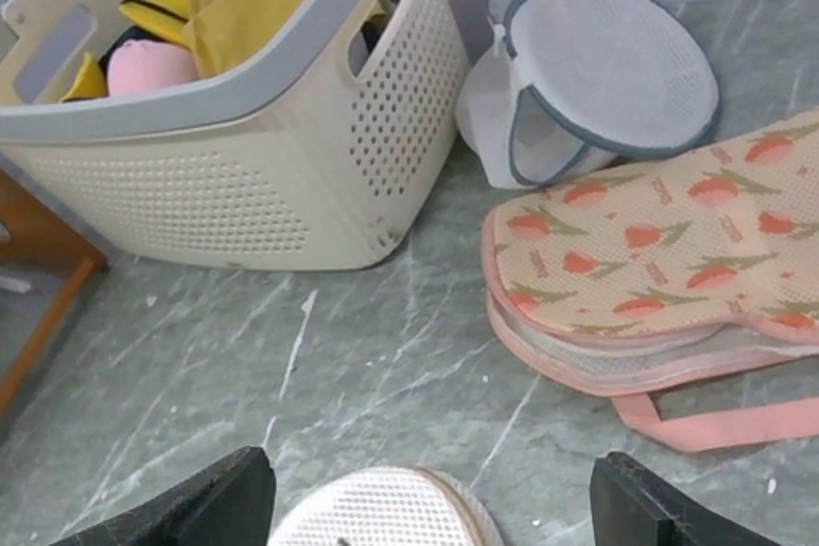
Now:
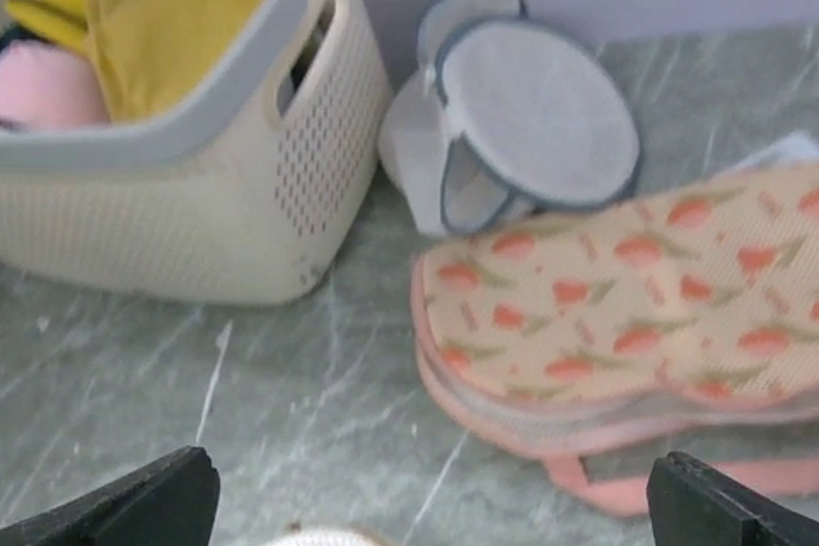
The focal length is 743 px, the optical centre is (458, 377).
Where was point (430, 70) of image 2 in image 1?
[500, 28]
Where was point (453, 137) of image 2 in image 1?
[521, 88]
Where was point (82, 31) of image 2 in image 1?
[184, 23]
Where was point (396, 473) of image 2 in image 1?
[467, 420]
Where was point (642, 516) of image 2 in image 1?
[713, 452]
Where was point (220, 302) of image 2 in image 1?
[306, 270]
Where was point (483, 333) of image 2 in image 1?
[553, 278]
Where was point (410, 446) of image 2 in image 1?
[481, 394]
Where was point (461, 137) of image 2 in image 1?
[529, 87]
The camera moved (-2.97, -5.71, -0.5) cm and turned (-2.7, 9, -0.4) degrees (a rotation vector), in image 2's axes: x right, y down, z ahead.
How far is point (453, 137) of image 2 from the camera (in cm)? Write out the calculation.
Same point in image 1: (521, 88)
Lens distortion: small
With the camera's turn undone = (521, 88) rotated by (2.7, -9, 0.4) degrees = (406, 47)
Disparity in y = 47 - 137 = -90 px
Pixels from centre = 47 - 377 = -330 px
Depth = (focal length × move down - pixels from centre × move ahead) / disparity = (743 × (-5.71) - (-330) × (-0.5)) / (-90) = (-4242.53 - 165) / (-90) = -4407.53 / (-90) = 49.0 cm
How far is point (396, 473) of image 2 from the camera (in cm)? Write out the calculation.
Same point in image 1: (467, 420)
Lens distortion: small
With the camera's turn undone = (467, 420) rotated by (2.7, -9, 0.4) degrees = (349, 385)
Disparity in y = 385 - 473 = -88 px
Pixels from centre = 385 - 377 = 8 px
Depth = (focal length × move down - pixels from centre × move ahead) / disparity = (743 × (-5.71) - 8 × (-0.5)) / (-88) = (-4242.53 - (-4)) / (-88) = -4238.53 / (-88) = 48.2 cm
